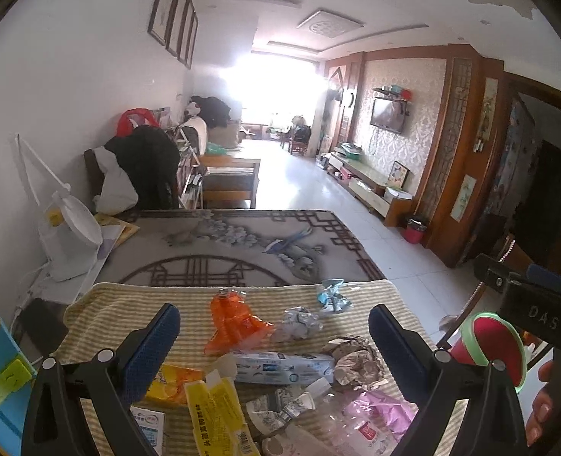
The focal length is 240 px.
Operator: Is the camera more than 34 cm away from the spot at pixel (338, 237)? Answer yes or no.
Robot: yes
Operator: What's the spatial distance between the spot at pixel (157, 95) and the spot at pixel (145, 265), in centimetres? Reply in plain English.
Robot: Close to 150.8 cm.
Operator: Where in the image can you see a blue-white wrapper? Answer "N/A" if you can't see it.
Robot: (332, 296)
Operator: Length of the straight line joining the spot at pixel (275, 327) and the orange wrapper at (233, 324), in centimetres? Reply in plain English. Answer "N/A" if you can't see it.
Robot: It comes to 6.6 cm.
